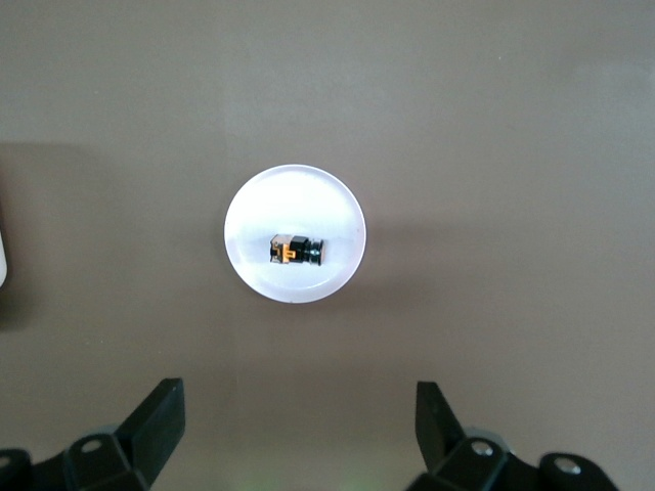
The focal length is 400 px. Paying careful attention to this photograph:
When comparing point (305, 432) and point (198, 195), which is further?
point (305, 432)

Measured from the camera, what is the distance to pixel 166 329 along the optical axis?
56.7 cm

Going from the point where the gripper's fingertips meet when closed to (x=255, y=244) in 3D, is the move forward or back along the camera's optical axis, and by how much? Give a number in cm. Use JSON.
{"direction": "forward", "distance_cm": 37.4}

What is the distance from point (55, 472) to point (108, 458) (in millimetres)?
14

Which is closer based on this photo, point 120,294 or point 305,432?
point 120,294

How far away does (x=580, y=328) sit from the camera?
1.888 feet

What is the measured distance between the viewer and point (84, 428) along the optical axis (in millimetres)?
601

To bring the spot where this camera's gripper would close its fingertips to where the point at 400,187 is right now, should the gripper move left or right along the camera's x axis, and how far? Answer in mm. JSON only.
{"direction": "right", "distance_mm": 105}

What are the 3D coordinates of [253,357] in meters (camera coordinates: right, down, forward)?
(-0.112, 0.161, 0.578)

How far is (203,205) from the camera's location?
1.736ft

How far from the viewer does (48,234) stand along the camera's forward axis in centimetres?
53.5

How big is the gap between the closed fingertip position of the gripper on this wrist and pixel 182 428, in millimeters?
49

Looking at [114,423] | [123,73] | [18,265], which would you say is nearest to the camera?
[123,73]

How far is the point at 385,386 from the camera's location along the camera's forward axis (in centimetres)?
59.1

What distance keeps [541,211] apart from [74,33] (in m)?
0.641

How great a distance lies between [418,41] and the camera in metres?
0.487

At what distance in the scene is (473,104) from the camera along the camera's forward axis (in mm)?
505

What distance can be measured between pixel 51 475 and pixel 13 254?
22.52 inches

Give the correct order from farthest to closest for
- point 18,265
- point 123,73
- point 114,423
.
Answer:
1. point 114,423
2. point 18,265
3. point 123,73

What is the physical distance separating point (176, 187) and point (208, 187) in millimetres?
42

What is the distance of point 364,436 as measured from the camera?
23.97 inches

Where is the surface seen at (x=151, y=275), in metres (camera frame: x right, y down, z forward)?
(-0.248, 0.039, 0.549)

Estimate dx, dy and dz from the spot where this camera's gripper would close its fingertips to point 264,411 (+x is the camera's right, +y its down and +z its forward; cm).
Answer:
(-8.8, 18.9, 43.4)

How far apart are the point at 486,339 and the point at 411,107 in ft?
1.128

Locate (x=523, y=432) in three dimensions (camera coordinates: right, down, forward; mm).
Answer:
(302, 289, 612)

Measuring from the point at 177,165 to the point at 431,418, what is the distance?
1.582 feet
